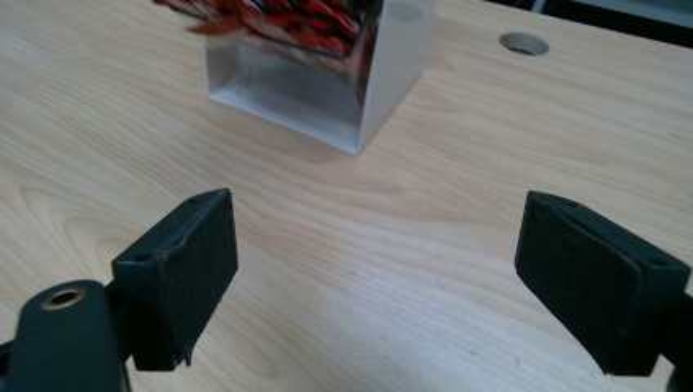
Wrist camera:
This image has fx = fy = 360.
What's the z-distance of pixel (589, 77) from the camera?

32.5 cm

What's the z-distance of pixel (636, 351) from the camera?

6.8 cm

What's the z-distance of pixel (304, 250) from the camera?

19.7 cm

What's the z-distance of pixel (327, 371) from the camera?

15.8 cm

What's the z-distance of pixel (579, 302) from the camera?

7.7 cm

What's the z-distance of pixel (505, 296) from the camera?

18.3 cm

